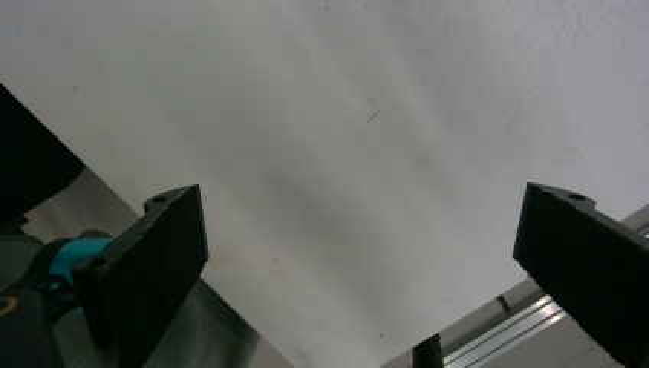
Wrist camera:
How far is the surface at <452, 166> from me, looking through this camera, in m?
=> I'd estimate 0.137 m.
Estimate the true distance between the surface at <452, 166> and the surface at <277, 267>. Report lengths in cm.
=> Looks like 8.5 cm.
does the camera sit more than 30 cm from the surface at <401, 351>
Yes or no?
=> no
